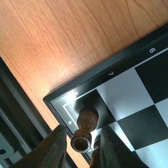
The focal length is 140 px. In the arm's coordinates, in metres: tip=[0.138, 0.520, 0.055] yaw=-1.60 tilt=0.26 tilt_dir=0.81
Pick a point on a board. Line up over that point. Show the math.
Board: pixel (129, 94)
Going straight down, the gripper lands at: (85, 132)
Error right in the picture ≈ 0.029 m
Error up in the picture ≈ 0.023 m
Picture right, in the arm's axes = (cos(yaw), sin(yaw)) = (cos(-1.60), sin(-1.60)) = (-0.029, -1.000)
Picture up, in the arm's axes = (-sin(yaw), cos(yaw)) = (1.000, -0.029)
Move = error right × picture right + error up × picture up = 0.029 × (-0.029, -1.000) + 0.023 × (1.000, -0.029) = (0.022, -0.030) m
Target = tip + move = (0.138, 0.520) + (0.022, -0.030) = (0.160, 0.490) m
Distance to move = √(0.022² + (-0.030)²) = 0.037 m
Lined up to begin with (within 0.02 m)? 0.037 ≥ 0.02, so no
